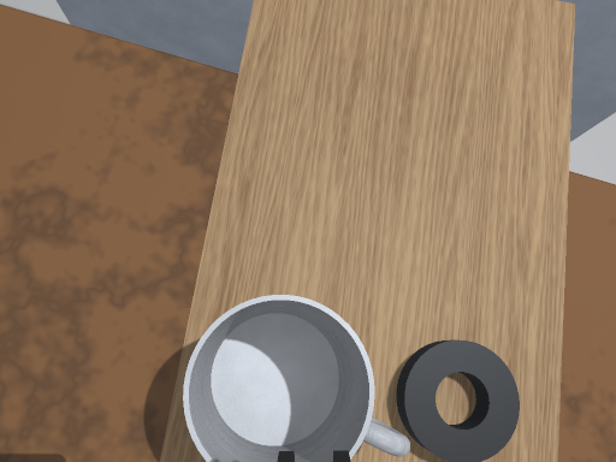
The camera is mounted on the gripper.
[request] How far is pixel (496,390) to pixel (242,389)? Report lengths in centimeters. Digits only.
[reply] 14.9
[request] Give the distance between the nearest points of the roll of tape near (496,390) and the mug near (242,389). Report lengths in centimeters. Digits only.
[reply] 1.7
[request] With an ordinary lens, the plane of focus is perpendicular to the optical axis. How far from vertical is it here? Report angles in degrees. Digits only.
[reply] 77
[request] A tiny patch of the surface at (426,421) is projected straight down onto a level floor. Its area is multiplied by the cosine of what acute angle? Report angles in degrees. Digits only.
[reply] 0
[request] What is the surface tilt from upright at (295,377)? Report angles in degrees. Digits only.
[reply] 90
